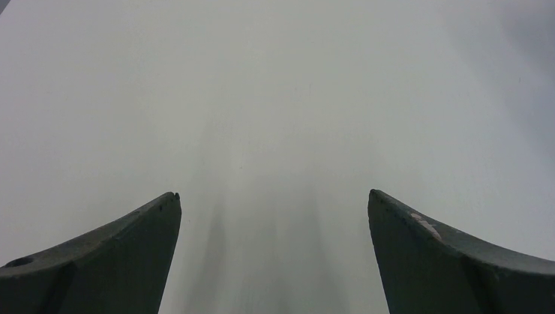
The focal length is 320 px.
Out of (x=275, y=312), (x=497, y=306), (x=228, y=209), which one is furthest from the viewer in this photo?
(x=228, y=209)

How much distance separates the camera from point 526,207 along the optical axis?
20.8cm

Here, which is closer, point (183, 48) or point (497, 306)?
point (497, 306)

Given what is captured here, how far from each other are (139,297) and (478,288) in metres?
0.094

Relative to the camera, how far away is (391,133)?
0.775ft

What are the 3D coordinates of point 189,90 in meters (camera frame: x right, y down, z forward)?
(-0.069, -0.052, 0.254)

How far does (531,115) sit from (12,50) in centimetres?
42.5

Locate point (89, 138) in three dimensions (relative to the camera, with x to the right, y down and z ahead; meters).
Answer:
(-0.135, -0.013, 0.231)

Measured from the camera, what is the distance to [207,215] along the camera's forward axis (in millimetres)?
204

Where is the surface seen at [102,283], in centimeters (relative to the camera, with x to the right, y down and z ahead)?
(-4.4, 3.2, 8.0)

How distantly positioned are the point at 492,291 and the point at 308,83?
213mm

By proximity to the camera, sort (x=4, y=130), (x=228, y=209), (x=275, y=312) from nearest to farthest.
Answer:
(x=275, y=312)
(x=228, y=209)
(x=4, y=130)

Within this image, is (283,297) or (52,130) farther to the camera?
(52,130)

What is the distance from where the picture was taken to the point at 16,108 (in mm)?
243

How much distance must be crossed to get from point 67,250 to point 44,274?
0.072ft

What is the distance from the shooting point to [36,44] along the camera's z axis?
0.911 ft

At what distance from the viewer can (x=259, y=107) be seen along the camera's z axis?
0.809ft

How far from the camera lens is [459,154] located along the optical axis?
228 mm

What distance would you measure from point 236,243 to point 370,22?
23.0 centimetres

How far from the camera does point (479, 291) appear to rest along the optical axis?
0.069 meters

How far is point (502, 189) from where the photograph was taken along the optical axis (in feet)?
0.704

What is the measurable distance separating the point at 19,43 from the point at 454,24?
1.272 feet

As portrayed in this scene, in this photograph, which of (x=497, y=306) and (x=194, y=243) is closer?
(x=497, y=306)
